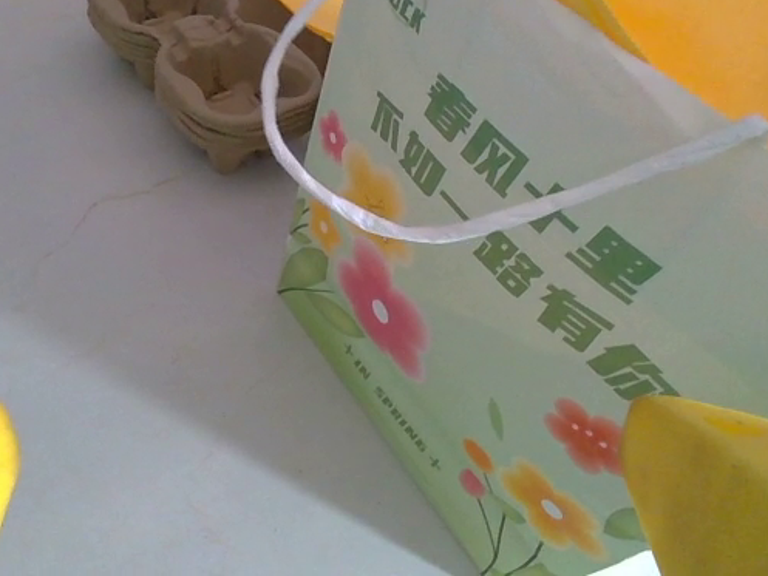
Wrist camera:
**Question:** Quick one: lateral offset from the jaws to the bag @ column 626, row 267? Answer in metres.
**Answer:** Right by 0.083 metres.

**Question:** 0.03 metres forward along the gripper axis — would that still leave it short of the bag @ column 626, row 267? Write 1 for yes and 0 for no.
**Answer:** 1

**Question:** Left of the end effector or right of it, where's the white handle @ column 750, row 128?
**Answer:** Right.

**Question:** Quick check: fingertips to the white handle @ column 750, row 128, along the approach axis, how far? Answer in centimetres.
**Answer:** 5.0 centimetres.

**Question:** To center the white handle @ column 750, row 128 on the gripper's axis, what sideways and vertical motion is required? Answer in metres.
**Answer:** Right by 0.089 metres / up by 0.032 metres.

